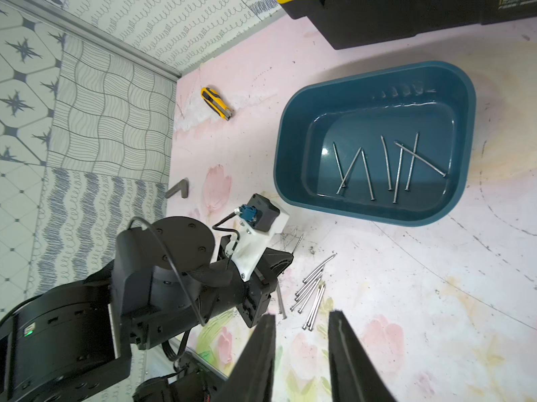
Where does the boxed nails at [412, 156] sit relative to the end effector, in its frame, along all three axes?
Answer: Right by 5.7 inches, then up by 0.0 inches, then forward by 8.7 inches.
